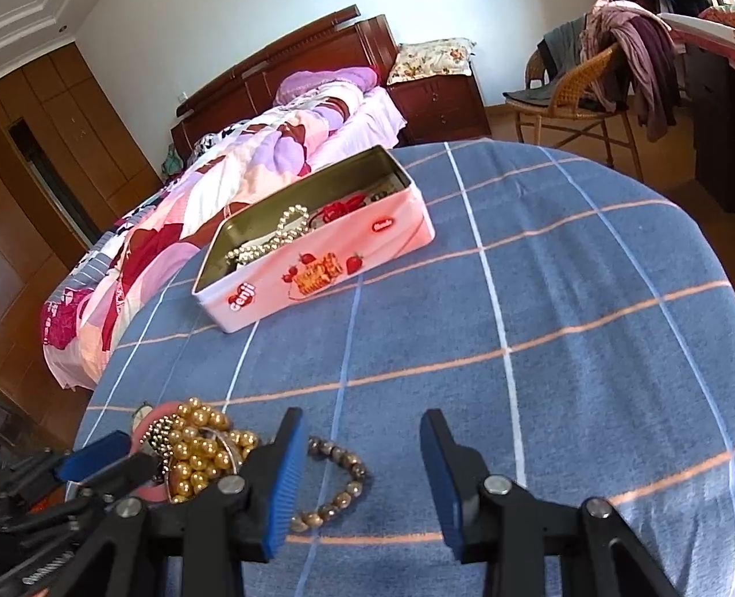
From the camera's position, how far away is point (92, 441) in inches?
9.62

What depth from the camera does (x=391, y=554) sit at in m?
0.114

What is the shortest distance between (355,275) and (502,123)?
2205mm

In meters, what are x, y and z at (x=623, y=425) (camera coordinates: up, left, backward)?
(-0.048, -0.105, -0.108)

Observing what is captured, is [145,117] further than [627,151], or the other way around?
[145,117]

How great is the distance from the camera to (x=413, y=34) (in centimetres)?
180.6

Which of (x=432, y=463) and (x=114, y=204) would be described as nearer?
(x=432, y=463)

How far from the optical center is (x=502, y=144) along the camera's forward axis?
1.060ft

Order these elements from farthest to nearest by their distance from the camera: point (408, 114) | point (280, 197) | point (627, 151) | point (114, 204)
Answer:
point (114, 204) > point (408, 114) > point (627, 151) > point (280, 197)

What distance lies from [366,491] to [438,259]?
0.161m

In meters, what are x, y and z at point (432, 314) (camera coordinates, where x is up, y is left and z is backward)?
(-0.009, -0.039, -0.209)

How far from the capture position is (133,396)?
0.276 m

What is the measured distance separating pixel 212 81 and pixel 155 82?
2.425 ft

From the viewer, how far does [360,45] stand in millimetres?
1821

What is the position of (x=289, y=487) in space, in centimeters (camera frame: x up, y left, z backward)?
(-5.0, 2.1, -8.3)

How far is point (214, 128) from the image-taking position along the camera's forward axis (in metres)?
2.443

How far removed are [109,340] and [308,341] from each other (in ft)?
2.752

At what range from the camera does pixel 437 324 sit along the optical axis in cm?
20.1

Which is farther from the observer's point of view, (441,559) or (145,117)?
(145,117)

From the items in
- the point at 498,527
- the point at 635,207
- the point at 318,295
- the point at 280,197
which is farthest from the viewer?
the point at 280,197

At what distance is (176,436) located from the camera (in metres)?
0.185

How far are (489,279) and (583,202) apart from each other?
10.1cm

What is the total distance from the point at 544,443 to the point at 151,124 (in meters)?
3.830
